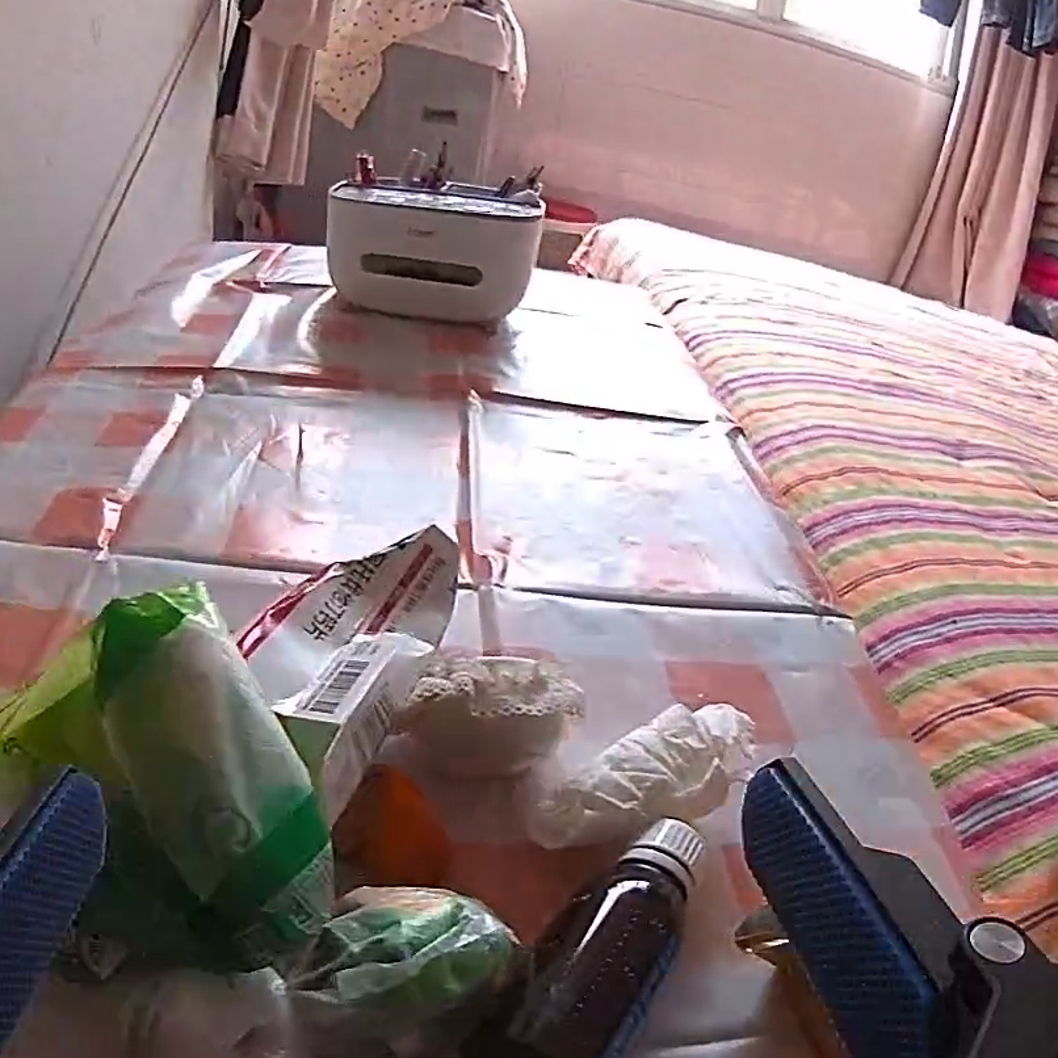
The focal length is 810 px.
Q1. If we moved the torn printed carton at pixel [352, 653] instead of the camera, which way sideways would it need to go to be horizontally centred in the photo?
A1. Right

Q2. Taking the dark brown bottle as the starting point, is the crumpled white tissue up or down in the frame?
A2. Up

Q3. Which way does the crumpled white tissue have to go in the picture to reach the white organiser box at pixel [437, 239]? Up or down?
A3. Up

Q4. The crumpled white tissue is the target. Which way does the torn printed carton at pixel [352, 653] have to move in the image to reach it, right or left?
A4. Right

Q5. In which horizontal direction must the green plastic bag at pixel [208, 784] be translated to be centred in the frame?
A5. Right

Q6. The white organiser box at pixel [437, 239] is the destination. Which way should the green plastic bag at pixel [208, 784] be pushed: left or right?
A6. Right

